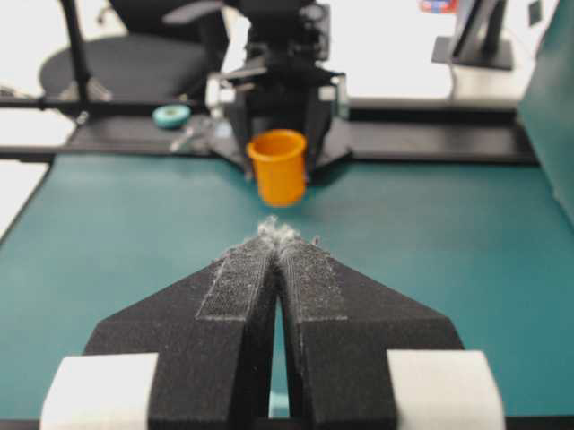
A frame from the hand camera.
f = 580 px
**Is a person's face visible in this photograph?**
No, there is no face visible in the photograph.

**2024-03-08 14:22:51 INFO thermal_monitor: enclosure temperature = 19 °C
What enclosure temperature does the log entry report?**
The log entry reports an enclosure temperature of 19 °C.

**Give me the range from the camera to the cup at [278, 167]. Round it.**
52 cm.

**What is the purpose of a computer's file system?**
A file system organises how data is stored on and retrieved from a storage device.

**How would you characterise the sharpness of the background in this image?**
Soft and somewhat blurry.

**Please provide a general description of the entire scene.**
The view looks past dark gripper fingers with white sections toward a teal surface. An orange, cup-like object appears near dark mechanical equipment at the far side of the surface. Dark rails and pale areas are visible in the background.

**What distance is the spot at [345, 42] from the camera at? Round it.**
104 cm.

